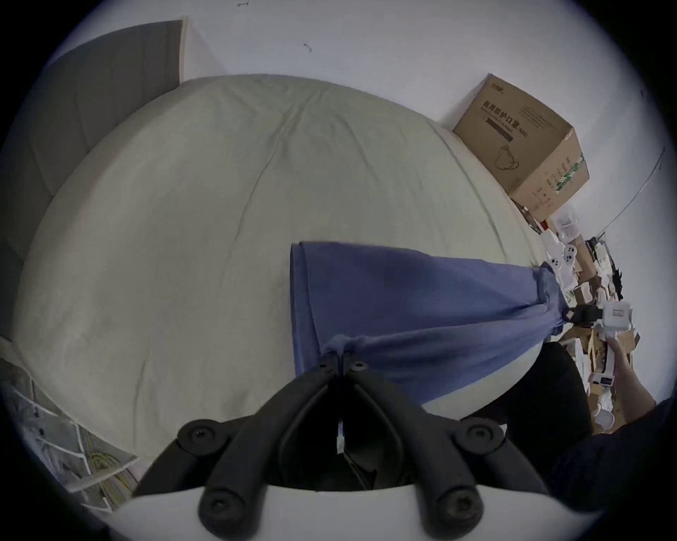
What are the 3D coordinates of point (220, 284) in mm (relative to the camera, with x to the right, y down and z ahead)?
(-103, 11, 156)

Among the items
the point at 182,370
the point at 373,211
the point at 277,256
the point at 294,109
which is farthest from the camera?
the point at 294,109

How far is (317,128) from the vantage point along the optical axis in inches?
13.23

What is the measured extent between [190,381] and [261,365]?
6.2 centimetres

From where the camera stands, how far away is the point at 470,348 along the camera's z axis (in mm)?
174

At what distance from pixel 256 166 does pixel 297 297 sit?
19.3 cm

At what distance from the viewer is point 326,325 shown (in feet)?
0.51

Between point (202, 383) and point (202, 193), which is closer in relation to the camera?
point (202, 383)

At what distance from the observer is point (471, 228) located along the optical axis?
0.33m

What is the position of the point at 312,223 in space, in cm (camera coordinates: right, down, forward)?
(-2.9, -5.2, 21.4)

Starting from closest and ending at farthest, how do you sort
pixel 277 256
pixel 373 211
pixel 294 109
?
pixel 277 256 < pixel 373 211 < pixel 294 109

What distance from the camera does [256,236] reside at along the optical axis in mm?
187

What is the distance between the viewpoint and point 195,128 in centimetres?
24.9

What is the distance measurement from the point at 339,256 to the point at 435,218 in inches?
7.75

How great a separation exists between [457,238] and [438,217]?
0.05 metres

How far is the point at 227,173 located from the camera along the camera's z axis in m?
0.21

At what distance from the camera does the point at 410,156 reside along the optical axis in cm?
39.2

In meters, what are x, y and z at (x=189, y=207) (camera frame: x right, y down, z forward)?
(-0.167, -0.071, 0.177)

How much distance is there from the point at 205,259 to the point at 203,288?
29 millimetres

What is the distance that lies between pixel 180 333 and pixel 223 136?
31.4 cm

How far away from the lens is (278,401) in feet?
0.20

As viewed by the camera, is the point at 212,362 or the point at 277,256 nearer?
the point at 212,362

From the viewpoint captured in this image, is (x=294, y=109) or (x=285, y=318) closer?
(x=285, y=318)
